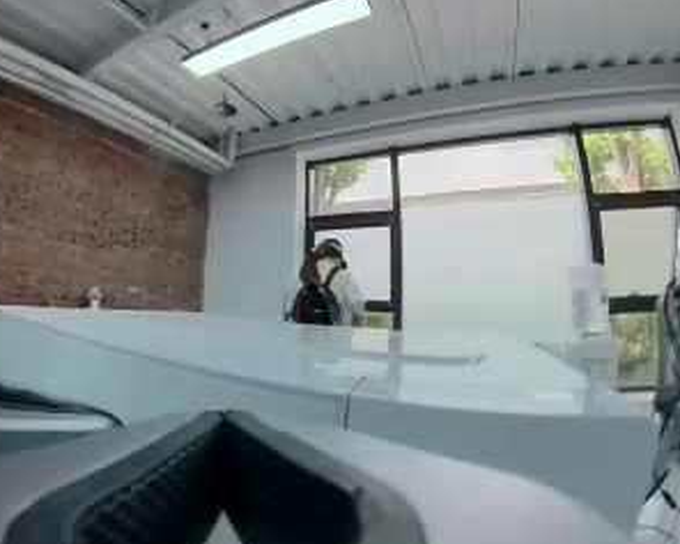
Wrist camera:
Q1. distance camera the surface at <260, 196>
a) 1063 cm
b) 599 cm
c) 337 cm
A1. c)

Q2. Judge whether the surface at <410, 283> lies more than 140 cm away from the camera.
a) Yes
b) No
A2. a)

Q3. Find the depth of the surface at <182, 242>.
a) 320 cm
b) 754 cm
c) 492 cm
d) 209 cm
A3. a)

